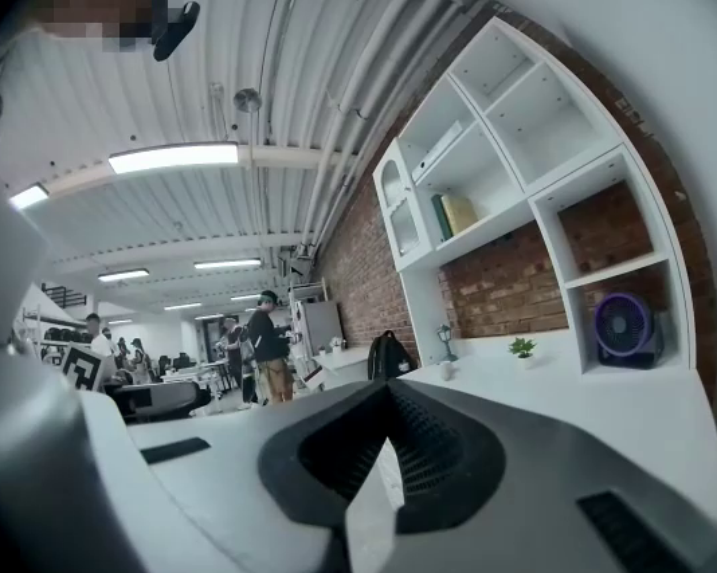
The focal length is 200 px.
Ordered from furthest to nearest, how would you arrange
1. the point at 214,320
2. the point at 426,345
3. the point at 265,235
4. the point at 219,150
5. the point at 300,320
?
the point at 214,320 → the point at 265,235 → the point at 300,320 → the point at 219,150 → the point at 426,345

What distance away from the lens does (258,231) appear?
3504 mm

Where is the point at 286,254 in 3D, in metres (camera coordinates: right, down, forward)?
(-1.570, -0.693, 4.361)

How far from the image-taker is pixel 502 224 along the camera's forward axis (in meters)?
0.60

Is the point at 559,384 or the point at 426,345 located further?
the point at 426,345

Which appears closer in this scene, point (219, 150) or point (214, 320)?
point (219, 150)

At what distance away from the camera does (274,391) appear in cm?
224.1

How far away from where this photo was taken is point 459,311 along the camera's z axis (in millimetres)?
1095

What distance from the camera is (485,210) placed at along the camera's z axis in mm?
787

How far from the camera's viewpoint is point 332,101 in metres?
1.25

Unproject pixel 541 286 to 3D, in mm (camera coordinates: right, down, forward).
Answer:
(753, 3, 647)

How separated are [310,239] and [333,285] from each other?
911 mm

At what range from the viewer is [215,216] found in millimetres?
2866

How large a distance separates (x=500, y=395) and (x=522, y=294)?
0.52m

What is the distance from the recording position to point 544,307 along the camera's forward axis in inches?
25.28

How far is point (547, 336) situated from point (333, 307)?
3026mm

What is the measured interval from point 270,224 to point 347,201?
64.83 inches

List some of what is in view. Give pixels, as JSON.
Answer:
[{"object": "fan", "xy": [623, 328]}]
